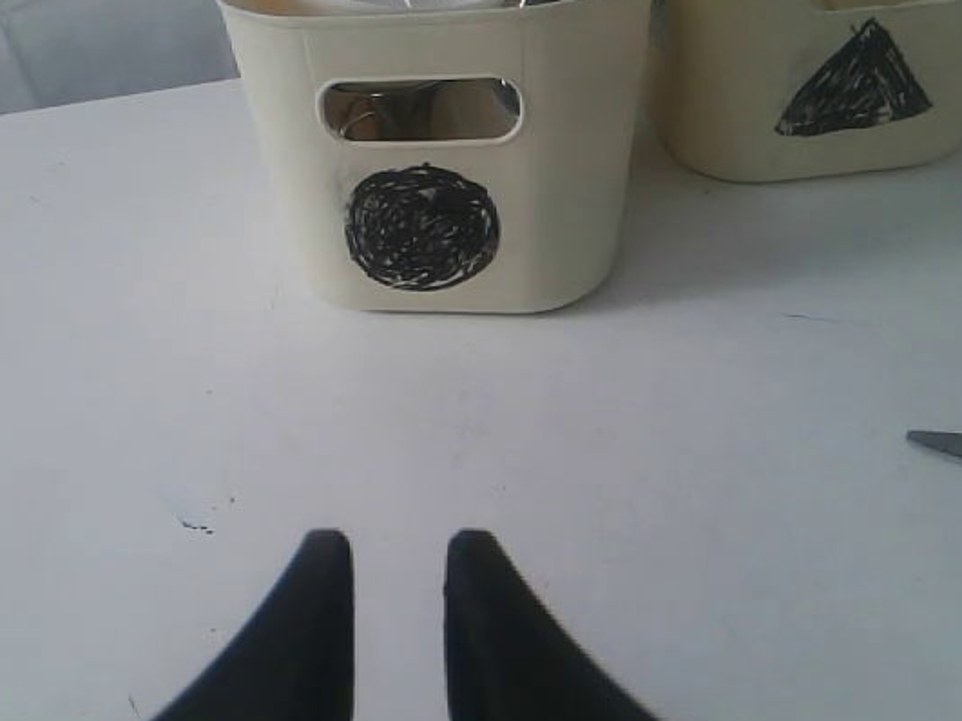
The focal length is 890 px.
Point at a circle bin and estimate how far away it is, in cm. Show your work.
Position in the image: (495, 216)
Edge pixels: (259, 137), (631, 137)
Size in pixels = 631 - 259 = 372 px
True size ≈ 15.9 cm
Depth = focal length * true size / size in pixels = 890 * 15.9 / 372 = 38.0 cm
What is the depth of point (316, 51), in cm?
34.2
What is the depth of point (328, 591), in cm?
10.0
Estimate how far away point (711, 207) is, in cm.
50.3
